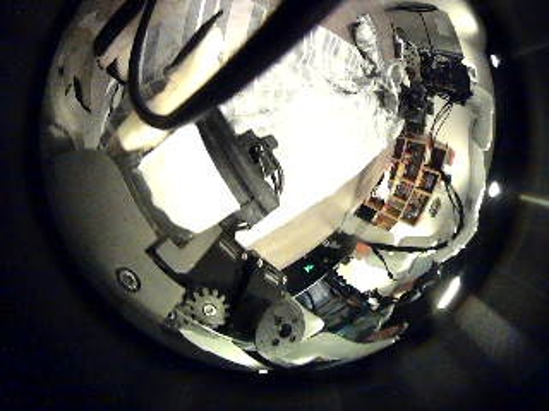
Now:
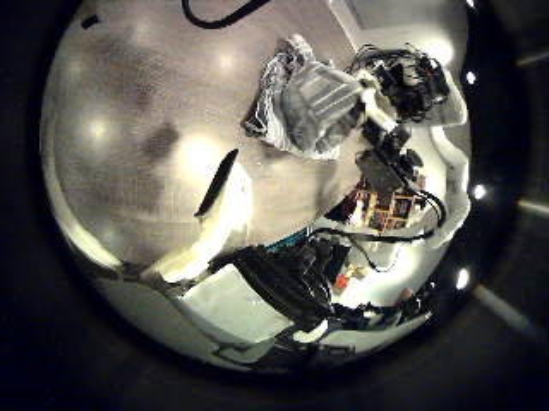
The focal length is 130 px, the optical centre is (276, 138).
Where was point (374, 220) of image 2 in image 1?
[400, 189]
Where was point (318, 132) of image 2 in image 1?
moved
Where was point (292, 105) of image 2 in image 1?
moved
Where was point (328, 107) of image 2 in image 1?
moved
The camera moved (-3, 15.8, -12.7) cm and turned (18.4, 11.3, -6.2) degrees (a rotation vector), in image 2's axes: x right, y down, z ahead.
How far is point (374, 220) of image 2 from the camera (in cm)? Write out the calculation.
In image 1: (400, 189)
Lens distortion: too large to triangulate
Depth ≈ 174.5 cm
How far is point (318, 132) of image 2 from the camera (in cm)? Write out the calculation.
In image 1: it moved, so can't triangulate
Depth ≈ 22.3 cm
